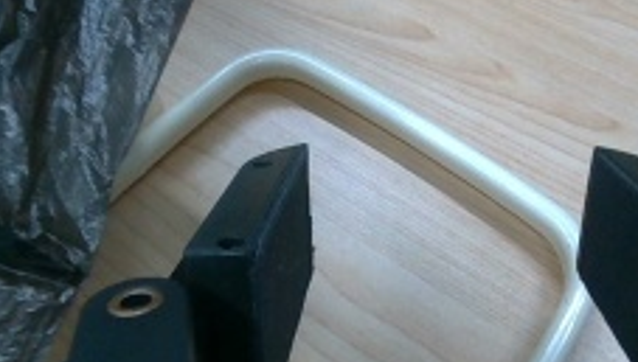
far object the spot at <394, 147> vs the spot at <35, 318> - The spot at <394, 147>.
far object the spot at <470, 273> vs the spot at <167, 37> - The spot at <470, 273>.
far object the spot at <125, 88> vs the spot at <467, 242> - The spot at <467, 242>.
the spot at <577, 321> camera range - 19cm.
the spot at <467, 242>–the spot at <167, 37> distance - 13cm.
